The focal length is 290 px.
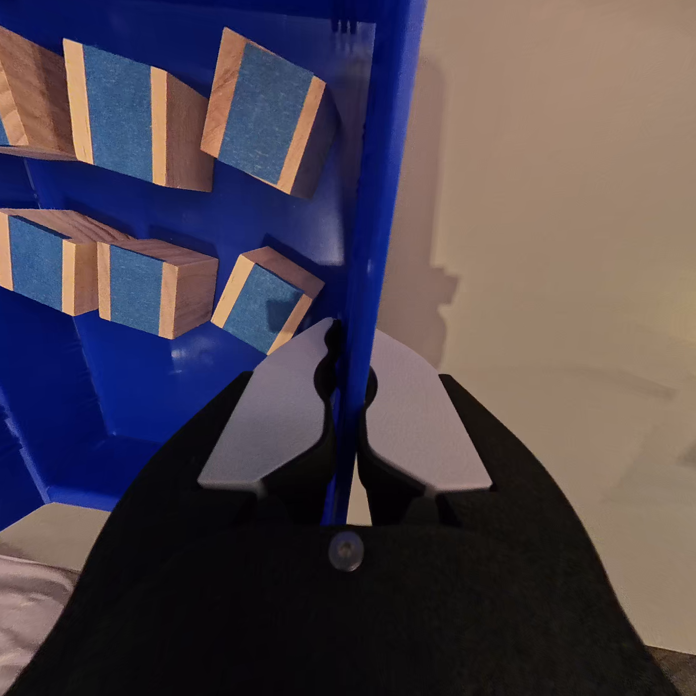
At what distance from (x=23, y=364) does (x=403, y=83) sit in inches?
9.32

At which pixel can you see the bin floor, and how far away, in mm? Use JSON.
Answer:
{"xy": [150, 395], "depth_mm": 211}

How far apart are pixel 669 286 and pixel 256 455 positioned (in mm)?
221

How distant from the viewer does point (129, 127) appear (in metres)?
0.111

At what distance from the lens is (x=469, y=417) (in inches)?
3.13

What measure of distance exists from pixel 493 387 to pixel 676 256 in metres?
0.112

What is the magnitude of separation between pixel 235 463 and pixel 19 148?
0.551 ft

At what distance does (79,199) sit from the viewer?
158 millimetres

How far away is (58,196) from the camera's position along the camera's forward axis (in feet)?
0.520

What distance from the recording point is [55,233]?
0.130 metres

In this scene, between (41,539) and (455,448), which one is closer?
(455,448)

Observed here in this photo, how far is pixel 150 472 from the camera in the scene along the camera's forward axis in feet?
0.209

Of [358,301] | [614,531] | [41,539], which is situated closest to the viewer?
[358,301]

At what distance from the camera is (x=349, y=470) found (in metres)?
0.103

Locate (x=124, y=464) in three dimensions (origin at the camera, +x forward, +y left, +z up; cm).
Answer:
(21.3, 16.2, -8.5)

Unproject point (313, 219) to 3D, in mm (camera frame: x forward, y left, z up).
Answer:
(151, 18, 66)

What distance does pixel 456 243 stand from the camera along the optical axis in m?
0.159

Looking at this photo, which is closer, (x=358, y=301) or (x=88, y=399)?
(x=358, y=301)
